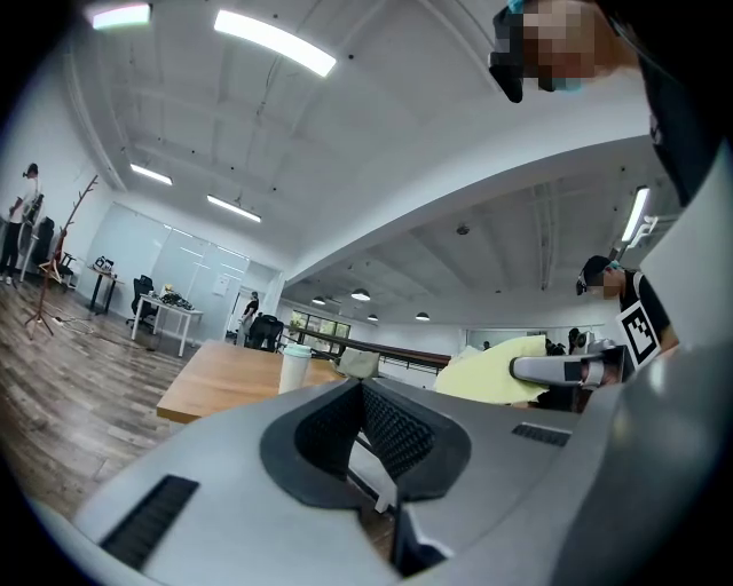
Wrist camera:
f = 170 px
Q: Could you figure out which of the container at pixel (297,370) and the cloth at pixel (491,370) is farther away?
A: the container
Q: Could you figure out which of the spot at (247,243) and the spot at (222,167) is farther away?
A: the spot at (247,243)
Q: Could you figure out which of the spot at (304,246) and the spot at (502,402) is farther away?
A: the spot at (304,246)
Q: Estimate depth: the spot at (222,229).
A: around 356 centimeters
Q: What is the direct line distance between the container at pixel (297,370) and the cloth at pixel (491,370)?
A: around 50 centimeters
